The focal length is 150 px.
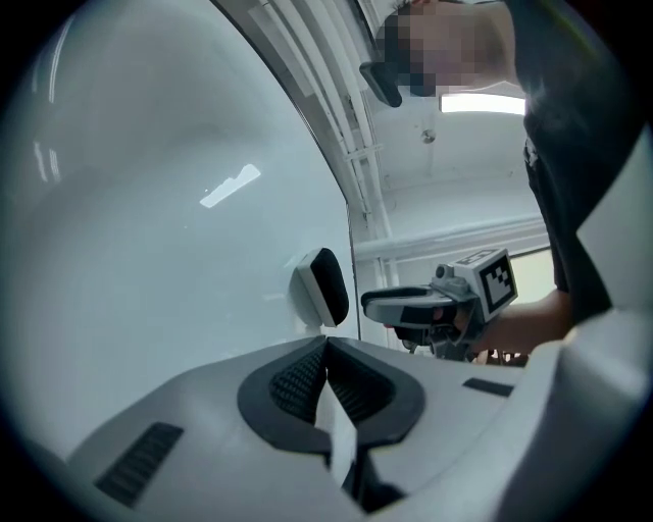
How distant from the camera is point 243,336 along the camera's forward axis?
0.100 m

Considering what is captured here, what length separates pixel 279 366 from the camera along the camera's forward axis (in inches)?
2.69

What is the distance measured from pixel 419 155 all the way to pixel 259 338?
2.833 m

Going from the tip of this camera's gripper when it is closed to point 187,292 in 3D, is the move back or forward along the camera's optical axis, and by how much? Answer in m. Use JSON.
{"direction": "back", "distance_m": 0.039}

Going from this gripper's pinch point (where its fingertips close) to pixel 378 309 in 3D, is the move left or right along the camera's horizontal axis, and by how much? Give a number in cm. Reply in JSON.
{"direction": "right", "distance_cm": 4.9}

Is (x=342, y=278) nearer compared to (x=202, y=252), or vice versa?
(x=202, y=252)

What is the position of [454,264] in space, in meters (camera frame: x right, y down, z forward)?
(0.173, 0.005, 0.173)

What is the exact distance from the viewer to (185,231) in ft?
0.245

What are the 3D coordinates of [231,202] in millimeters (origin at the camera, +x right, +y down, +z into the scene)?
(-79, -49, 111)

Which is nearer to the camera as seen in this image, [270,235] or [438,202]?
[270,235]

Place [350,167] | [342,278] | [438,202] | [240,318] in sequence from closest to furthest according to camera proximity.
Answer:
[240,318] → [342,278] → [350,167] → [438,202]

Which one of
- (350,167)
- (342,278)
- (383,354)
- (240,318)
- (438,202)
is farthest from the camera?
(438,202)

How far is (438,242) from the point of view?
5.355 ft

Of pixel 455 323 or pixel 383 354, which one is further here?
pixel 455 323

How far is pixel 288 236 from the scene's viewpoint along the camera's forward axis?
7.29 inches

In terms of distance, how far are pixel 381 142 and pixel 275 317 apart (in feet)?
8.013

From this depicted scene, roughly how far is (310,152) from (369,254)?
1.720 m

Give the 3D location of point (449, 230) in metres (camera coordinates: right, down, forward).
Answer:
(1.459, -0.359, 1.526)

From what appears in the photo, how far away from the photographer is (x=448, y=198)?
1.968m

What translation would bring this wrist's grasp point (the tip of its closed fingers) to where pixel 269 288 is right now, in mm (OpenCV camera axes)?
(-61, -28, 30)

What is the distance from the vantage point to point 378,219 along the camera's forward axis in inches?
88.21

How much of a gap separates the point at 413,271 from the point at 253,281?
236.6cm

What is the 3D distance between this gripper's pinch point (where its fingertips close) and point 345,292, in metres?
0.123

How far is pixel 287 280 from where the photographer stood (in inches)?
6.54

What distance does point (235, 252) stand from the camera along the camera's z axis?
0.110 m

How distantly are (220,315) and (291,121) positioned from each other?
1.181 feet

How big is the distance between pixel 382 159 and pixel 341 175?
2.221ft
